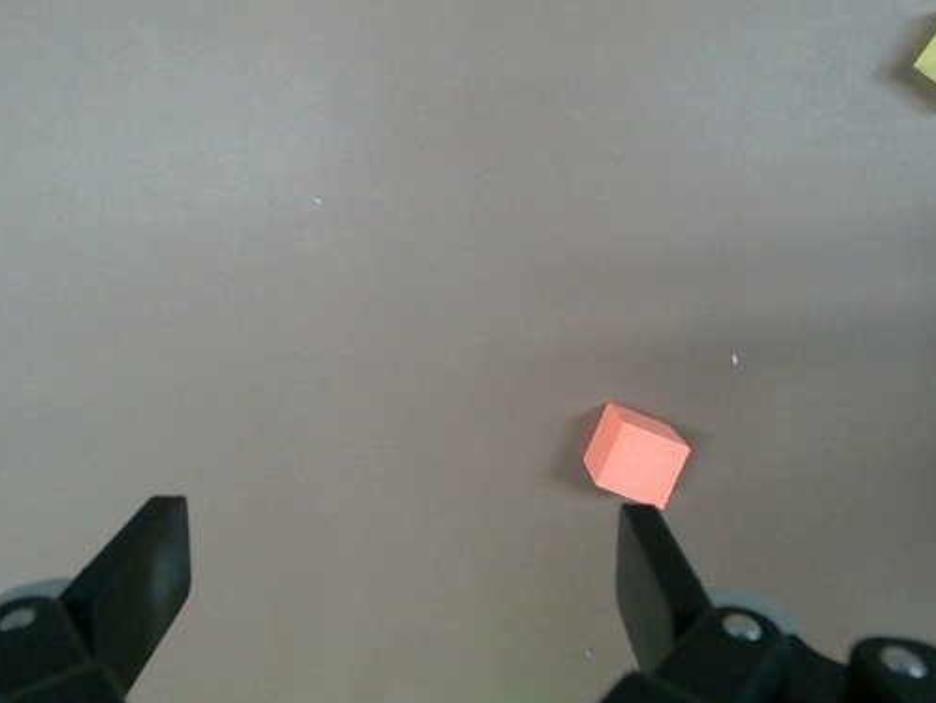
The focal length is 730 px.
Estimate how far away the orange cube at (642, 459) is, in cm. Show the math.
Real span ≈ 7.6 cm
Opposite edges: (593, 439), (678, 474)
Apparent span = √((678 − 593)² + (474 − 439)²) = 92 px
Distance = focal length × real span ÷ apparent span = 730 × 7.6 ÷ 92 = 60.3 cm
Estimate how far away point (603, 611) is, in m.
0.686
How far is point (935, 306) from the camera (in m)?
0.659
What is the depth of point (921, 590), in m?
0.685
